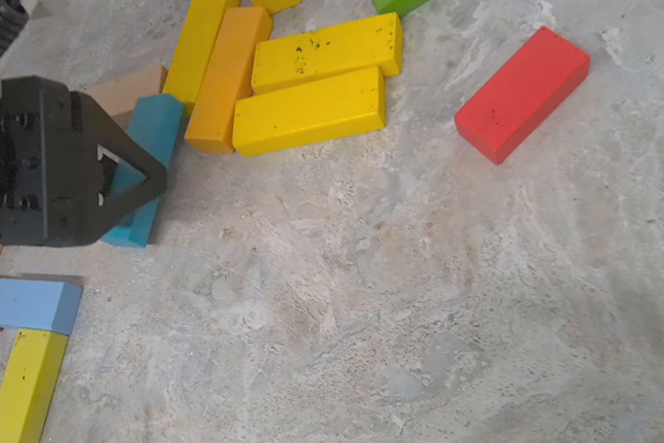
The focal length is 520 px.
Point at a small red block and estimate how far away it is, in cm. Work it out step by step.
Location: (546, 71)
Endpoints: (499, 69), (547, 117)
Size in the image = sqrt((547 - 499)**2 + (117 - 69)**2) = 68 px
True size ~ 3.2 cm
Distance = focal length * true size / size in the image = 520 * 3.2 / 68 = 24.5 cm
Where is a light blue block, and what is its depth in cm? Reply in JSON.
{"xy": [28, 304], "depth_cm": 32.1}
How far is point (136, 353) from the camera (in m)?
0.301
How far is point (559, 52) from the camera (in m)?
0.249
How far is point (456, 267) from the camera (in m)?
0.250
